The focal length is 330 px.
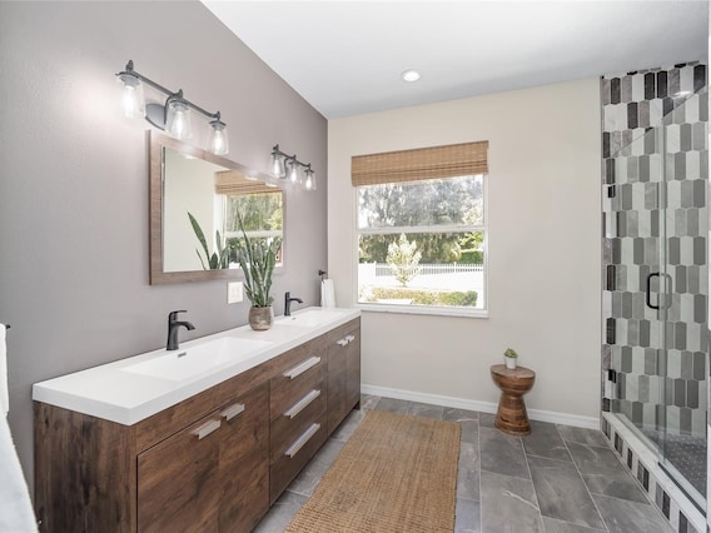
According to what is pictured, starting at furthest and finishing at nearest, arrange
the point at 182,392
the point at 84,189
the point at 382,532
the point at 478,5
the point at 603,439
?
the point at 603,439, the point at 478,5, the point at 382,532, the point at 84,189, the point at 182,392

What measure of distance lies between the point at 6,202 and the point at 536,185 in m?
2.95

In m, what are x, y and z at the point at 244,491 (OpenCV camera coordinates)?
(-0.45, 0.92, 1.36)

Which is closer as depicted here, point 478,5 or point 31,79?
point 31,79

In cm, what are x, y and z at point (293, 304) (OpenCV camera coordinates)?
(-50, 30, 266)

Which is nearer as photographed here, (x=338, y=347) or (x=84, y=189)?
(x=84, y=189)

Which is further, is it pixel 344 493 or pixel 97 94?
pixel 344 493

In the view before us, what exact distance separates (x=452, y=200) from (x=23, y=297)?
8.89 feet

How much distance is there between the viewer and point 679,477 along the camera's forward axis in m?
1.65

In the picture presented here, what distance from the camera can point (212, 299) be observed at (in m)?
1.86

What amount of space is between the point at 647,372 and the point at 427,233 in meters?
1.78

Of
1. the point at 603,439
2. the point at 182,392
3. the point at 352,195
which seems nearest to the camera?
the point at 182,392

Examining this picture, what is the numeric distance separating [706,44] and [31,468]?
3.95 metres

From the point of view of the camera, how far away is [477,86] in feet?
8.50

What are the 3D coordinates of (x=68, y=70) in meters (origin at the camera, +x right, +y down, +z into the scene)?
(-1.04, -0.71, 1.20)

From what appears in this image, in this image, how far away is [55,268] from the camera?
116cm

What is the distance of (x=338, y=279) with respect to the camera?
10.4 feet

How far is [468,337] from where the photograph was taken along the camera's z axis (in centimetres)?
278

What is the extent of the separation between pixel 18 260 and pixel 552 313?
9.89ft

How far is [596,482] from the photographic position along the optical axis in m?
1.87

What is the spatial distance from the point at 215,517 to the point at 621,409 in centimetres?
263

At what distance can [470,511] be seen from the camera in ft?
5.43

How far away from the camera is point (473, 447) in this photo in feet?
7.26
